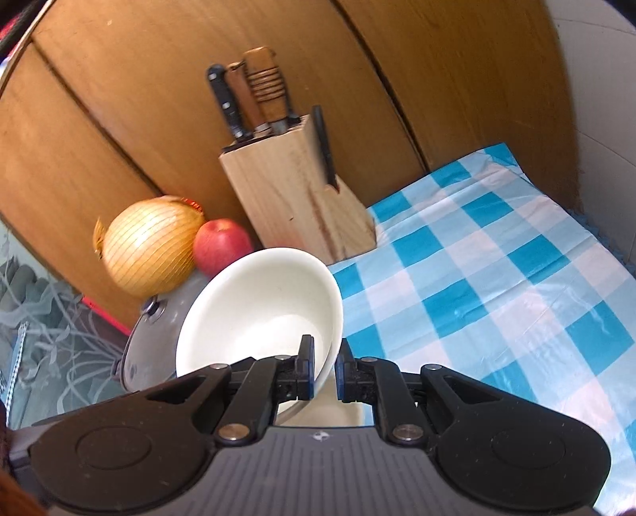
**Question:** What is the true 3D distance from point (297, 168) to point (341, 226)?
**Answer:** Around 99 millimetres

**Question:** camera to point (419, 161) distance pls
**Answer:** Around 435 millimetres

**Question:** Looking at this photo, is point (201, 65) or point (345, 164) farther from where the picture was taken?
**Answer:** Point (345, 164)

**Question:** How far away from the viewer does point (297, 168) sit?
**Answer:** Around 332 millimetres

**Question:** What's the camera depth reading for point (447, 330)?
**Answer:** Around 268 millimetres

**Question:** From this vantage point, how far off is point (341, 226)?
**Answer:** Around 387 millimetres

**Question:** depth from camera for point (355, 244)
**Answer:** Around 405 millimetres

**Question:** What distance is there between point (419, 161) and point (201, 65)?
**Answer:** Around 360 millimetres

